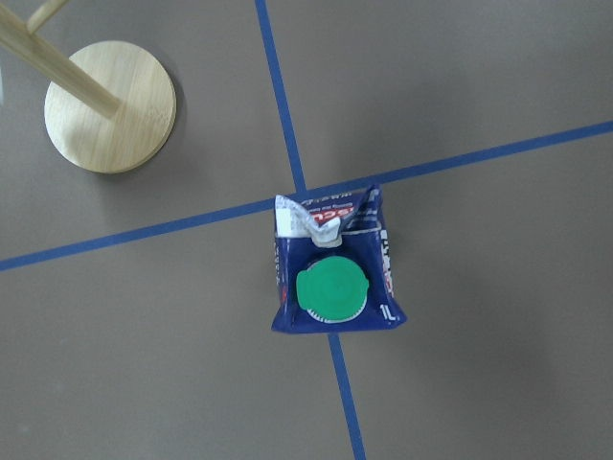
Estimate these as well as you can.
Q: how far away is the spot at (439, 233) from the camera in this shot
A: 438 millimetres
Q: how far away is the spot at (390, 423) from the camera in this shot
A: 408 millimetres
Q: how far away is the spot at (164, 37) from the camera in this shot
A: 506 millimetres
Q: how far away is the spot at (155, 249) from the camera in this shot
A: 455 millimetres
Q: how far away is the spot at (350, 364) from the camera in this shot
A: 421 millimetres
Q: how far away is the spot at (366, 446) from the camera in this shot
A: 406 millimetres
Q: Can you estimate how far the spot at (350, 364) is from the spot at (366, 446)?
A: 73 millimetres
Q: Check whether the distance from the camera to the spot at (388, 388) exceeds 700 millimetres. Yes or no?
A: no
